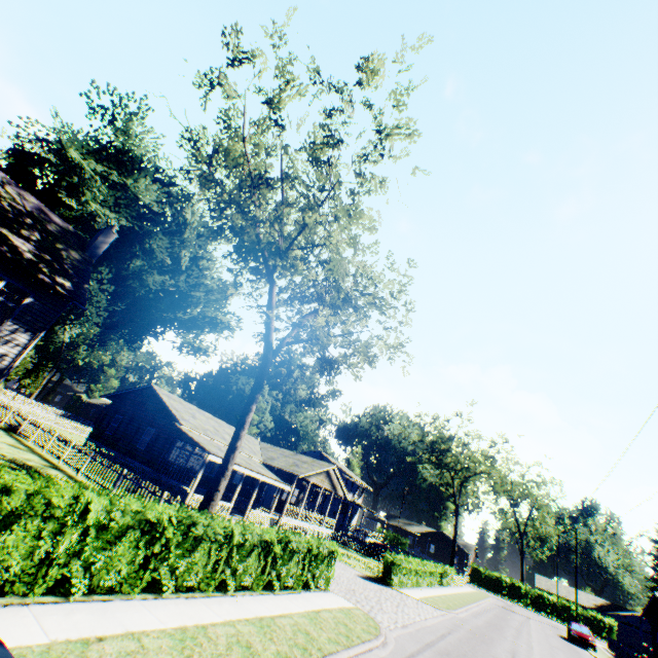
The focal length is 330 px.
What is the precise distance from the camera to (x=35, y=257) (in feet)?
45.7

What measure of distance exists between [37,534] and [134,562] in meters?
2.89

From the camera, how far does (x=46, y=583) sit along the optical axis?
6.04m

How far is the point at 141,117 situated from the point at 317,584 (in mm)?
46859

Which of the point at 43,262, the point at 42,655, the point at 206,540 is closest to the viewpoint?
the point at 42,655

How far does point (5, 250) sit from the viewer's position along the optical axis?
1264 cm

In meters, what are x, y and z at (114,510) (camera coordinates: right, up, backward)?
(-4.47, -3.79, -6.87)

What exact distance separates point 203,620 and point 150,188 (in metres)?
43.0

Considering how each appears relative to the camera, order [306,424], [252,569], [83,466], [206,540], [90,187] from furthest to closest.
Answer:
[306,424]
[90,187]
[83,466]
[252,569]
[206,540]

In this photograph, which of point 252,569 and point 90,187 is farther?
point 90,187

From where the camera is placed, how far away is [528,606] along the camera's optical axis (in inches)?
2127

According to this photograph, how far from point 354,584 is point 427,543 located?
2732 inches

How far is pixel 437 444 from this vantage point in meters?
51.2

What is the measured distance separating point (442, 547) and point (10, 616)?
8638cm

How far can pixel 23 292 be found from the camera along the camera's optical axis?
1338 cm

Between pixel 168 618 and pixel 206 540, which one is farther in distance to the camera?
pixel 206 540

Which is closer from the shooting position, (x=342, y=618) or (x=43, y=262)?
(x=342, y=618)

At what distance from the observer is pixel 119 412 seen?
28531 mm

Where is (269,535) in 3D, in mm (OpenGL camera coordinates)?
(-2044, -7127, -11375)

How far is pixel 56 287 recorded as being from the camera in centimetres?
1379

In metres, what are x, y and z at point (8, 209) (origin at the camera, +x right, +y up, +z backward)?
(-14.21, 5.31, -14.59)

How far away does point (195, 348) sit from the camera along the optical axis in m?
55.7

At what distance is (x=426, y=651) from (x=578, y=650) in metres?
28.4
